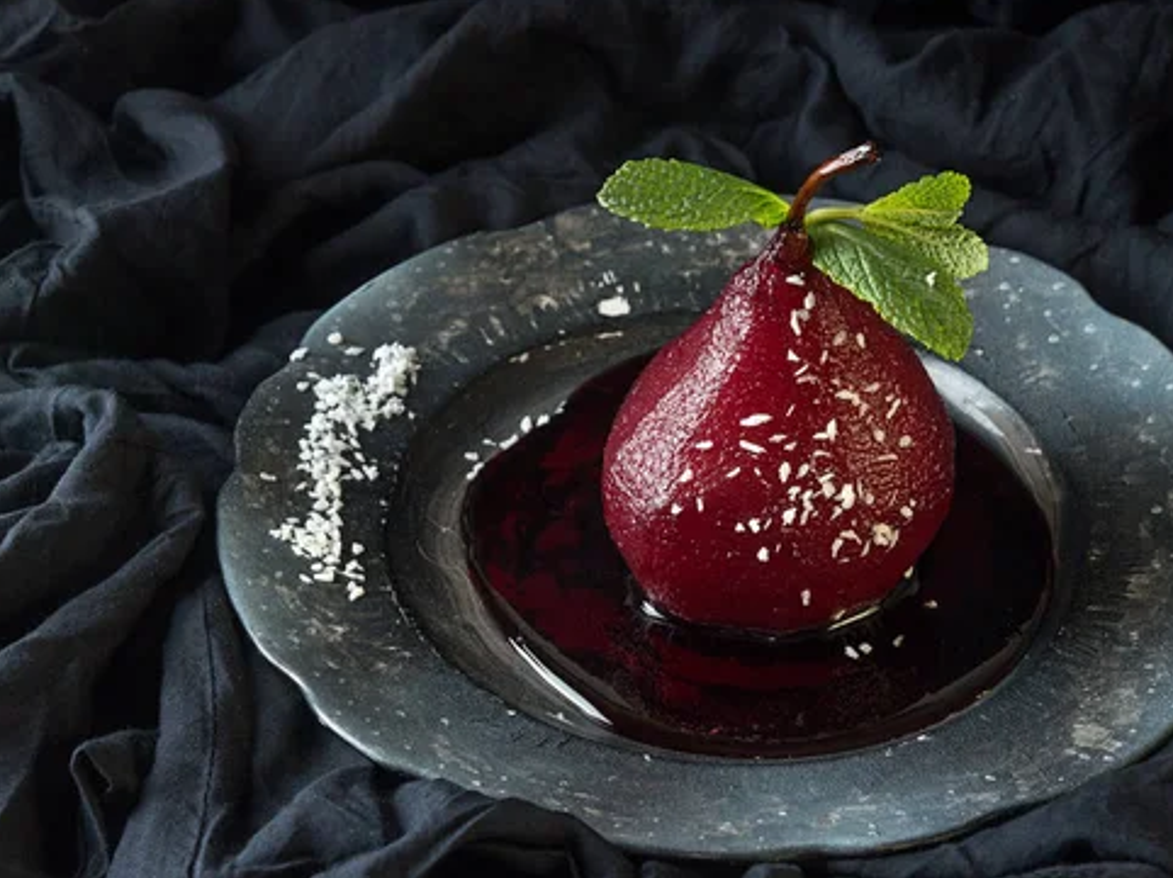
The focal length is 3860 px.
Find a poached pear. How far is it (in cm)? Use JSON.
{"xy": [777, 448], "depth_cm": 81.0}
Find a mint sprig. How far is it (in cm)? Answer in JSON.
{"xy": [845, 241], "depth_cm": 80.5}
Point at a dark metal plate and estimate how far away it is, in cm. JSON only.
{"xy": [643, 798], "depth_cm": 77.3}
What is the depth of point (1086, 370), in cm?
89.1
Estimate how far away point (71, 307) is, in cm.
93.6
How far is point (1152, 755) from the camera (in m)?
0.786
